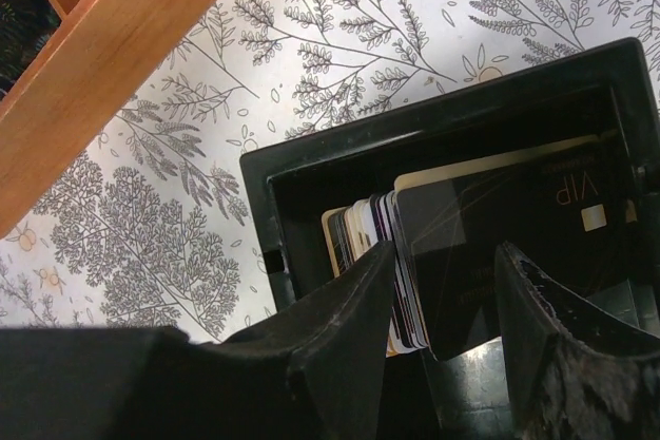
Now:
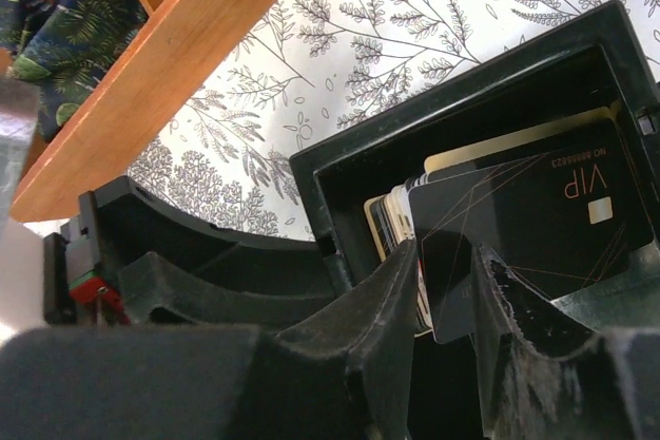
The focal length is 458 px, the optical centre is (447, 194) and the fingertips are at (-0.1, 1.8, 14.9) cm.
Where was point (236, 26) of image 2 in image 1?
[169, 31]
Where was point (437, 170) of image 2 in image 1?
[408, 188]
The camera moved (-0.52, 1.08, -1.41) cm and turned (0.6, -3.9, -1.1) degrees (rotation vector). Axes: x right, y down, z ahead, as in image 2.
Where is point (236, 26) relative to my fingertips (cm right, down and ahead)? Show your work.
Match in image 1: (169, 31)
Lens distortion: small
With the camera's turn undone = (169, 31) rotated by (-0.6, 3.9, 1.1) degrees = (214, 38)
Disparity in x = 214 - 236 = -22 px
Pixels from centre = 214 - 447 = -233 px
Depth = (focal length × move right - pixels from centre × move ahead) / disparity = (458 × (-0.52) - (-233) × (-1.41)) / (-22) = (-238.16 - 328.53) / (-22) = -566.69 / (-22) = 25.8 cm
Right of the camera = (x - centre x) × depth / focal length = (236 - 447) × 25.8 / 458 = -11.9 cm
Down from the camera = (y - centre y) × depth / focal length = (26 - 194) × 25.8 / 458 = -9.5 cm
From the fingertips = (right, down, depth) - fingertips = (-11.9, -9.5, 25.8) - (-0.1, 1.8, 14.9) = (-11.8, -11.3, 10.9) cm
Between the fingers? no
